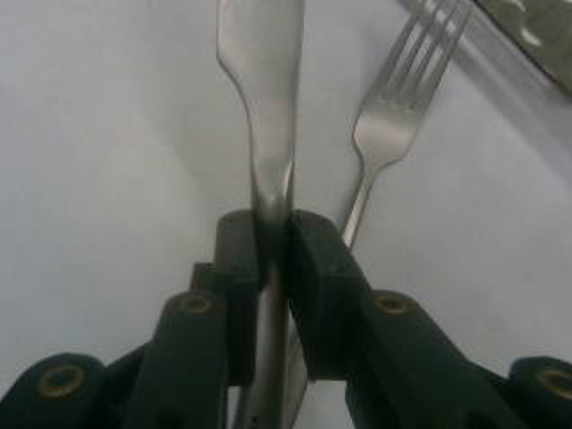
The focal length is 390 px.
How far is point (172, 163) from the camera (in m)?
0.156
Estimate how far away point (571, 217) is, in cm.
15.1
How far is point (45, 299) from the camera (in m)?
0.150
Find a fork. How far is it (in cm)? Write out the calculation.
Location: (403, 92)
Opposite edges: (363, 103), (416, 128)
Size in pixels = sqrt((416 - 363)**2 + (128 - 103)**2) = 59 px
Actual size ~ 2.4 cm
Depth = focal length * actual size / size in pixels = 390 * 2.4 / 59 = 15.9 cm
